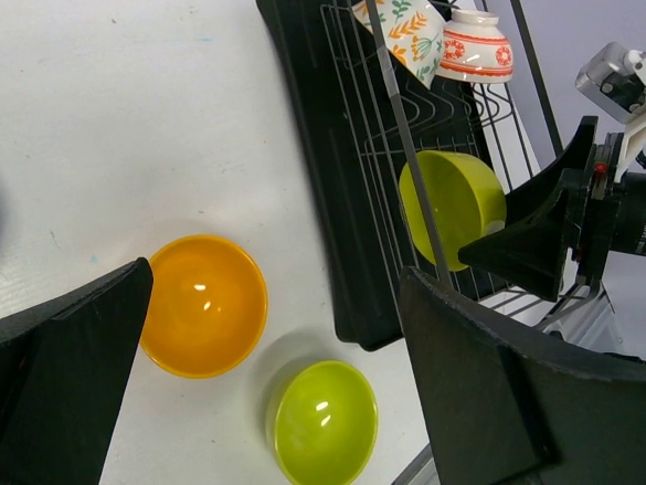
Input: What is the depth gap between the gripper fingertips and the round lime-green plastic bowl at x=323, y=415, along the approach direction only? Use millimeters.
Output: 40 mm
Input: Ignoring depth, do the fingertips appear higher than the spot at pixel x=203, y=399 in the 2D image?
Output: yes
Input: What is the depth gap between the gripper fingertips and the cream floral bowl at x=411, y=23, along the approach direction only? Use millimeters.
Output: 314 mm
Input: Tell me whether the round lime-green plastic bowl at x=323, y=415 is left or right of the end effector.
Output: right
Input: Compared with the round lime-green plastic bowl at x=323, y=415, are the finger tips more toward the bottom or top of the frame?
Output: top
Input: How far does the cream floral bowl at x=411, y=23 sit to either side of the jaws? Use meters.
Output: right 0.113 m
